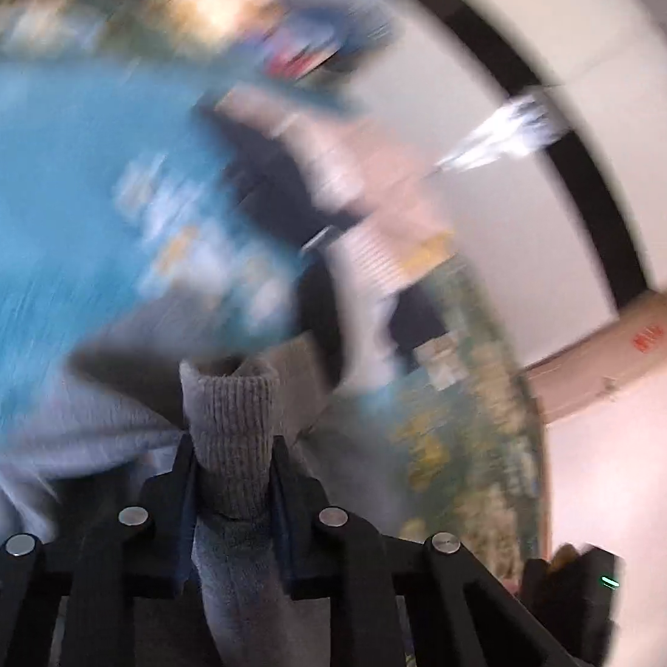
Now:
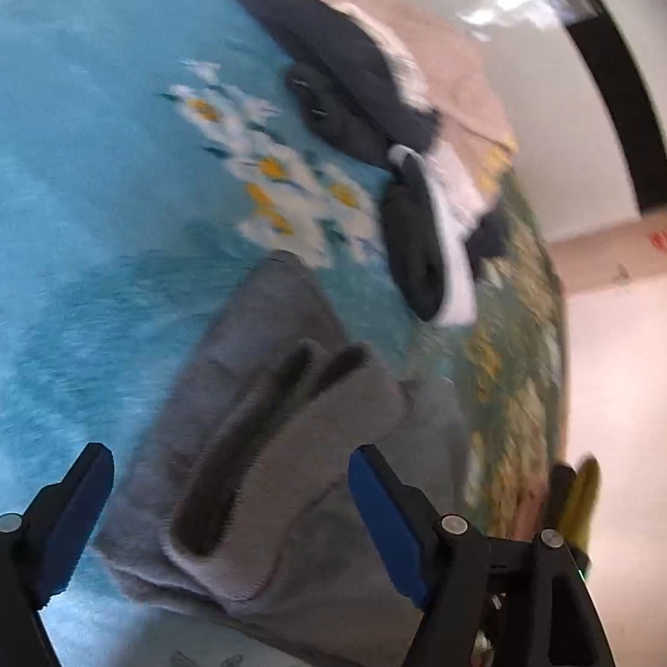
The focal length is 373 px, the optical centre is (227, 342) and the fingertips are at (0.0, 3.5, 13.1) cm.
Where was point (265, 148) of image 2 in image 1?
[192, 216]
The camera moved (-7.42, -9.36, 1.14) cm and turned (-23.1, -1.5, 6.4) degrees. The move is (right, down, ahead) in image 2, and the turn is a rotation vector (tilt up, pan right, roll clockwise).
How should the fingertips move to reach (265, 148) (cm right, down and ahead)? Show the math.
Same point in image 1: (192, 216)
Lens distortion: too large to triangulate
Depth by eye: about 25.8 cm
Right of the camera: about 2.9 cm
Down from the camera: about -14.9 cm
Offset = (right, down, depth) - fingertips = (2.9, -14.9, 25.8) - (0.0, 3.5, 13.1) = (2.9, -18.4, 12.7) cm
Would closing now pinch that exact spot? no
